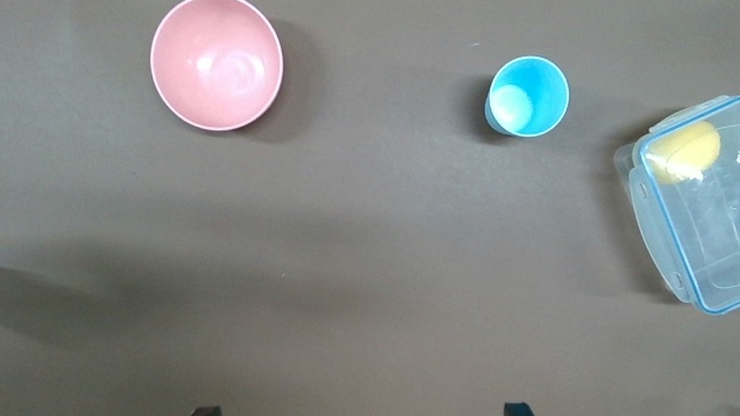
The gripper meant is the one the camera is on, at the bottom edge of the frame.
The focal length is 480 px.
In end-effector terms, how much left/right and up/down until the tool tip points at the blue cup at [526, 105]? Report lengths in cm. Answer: right: 15.7 centimetres, up: 16.2 centimetres
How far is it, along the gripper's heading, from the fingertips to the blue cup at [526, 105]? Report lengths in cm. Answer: 38.1 centimetres
